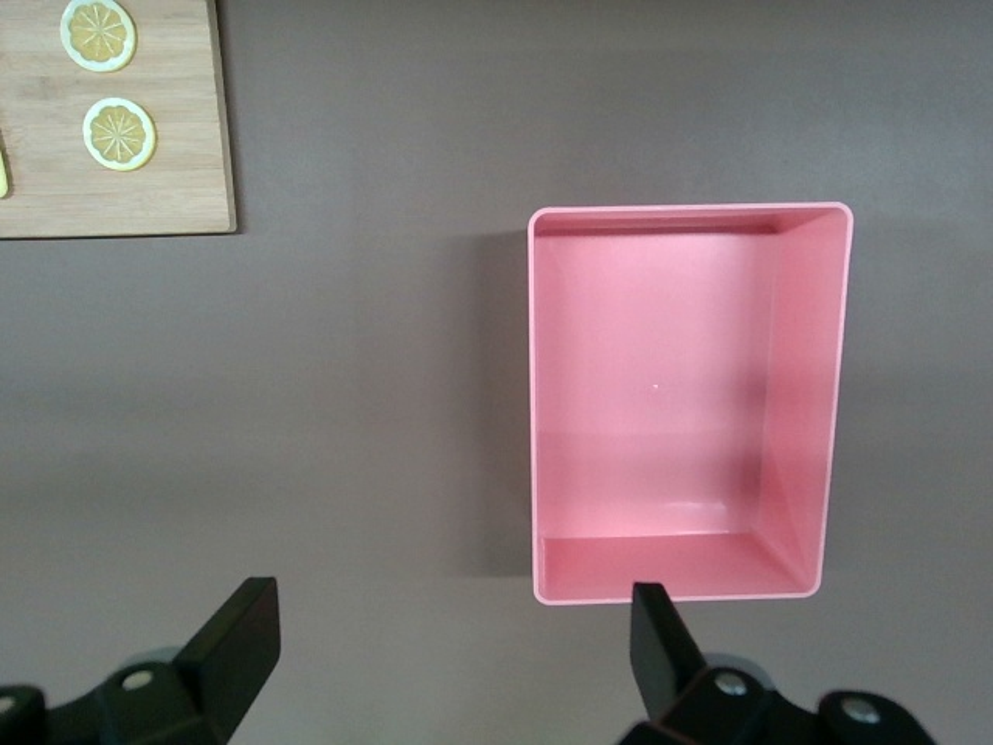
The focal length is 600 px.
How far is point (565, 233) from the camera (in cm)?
54.1
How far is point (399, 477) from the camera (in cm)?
58.8
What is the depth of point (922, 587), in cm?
61.5
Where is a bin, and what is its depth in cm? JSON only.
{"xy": [807, 404], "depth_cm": 50.6}
